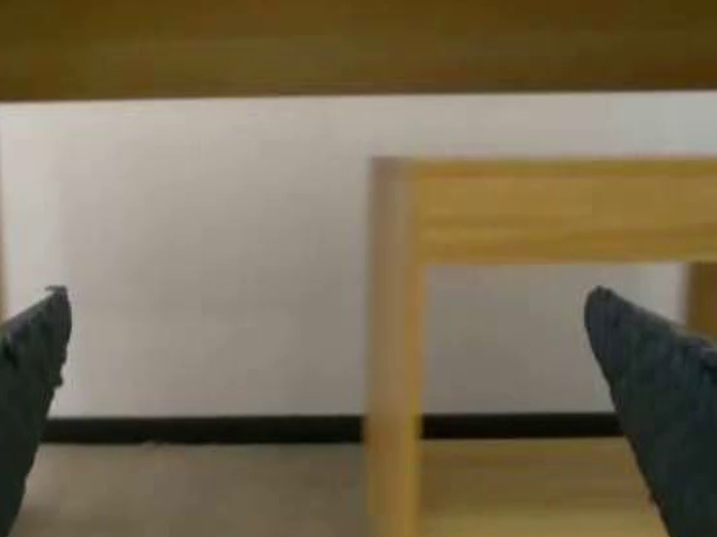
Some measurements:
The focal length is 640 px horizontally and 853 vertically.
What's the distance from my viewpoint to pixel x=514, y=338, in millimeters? From the viewpoint of this photo, pixel x=514, y=338 is 1369 millimeters away.
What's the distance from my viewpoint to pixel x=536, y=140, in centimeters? Pixel x=536, y=140 is at a depth of 136.2 centimeters.
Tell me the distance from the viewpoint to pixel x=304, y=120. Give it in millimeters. Pixel x=304, y=120 has a depth from the camera of 1306 millimeters.
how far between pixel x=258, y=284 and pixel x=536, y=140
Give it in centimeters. Pixel x=258, y=284 and pixel x=536, y=140 sit about 62.0 centimeters from each other.
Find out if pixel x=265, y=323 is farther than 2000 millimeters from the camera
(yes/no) no
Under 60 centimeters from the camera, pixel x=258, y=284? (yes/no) no
